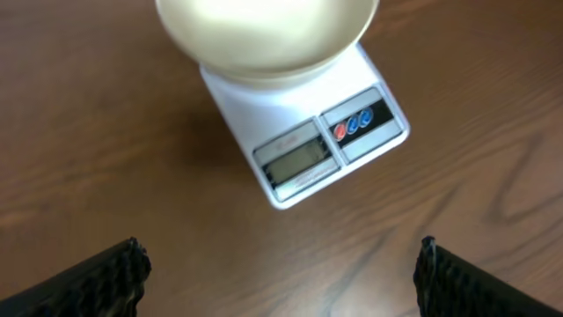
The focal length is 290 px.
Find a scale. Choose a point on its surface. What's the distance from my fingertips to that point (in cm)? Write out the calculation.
Where the fingertips would meet: at (281, 260), depth ≈ 9.5 cm
Scale: at (313, 128), depth ≈ 27.0 cm
Ahead = object depth - fingertip depth = 27.0 - 9.5 = 17.5 cm
Right of the fingertips ≈ 2.9 cm
Down from the fingertips ≈ -6.3 cm
Total distance = √(ahead² + right² + down²) = √(17.5² + 2.9² + (-6.3)²) = 18.8 cm
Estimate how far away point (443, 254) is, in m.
0.085
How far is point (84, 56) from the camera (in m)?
0.304
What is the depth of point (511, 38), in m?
0.321
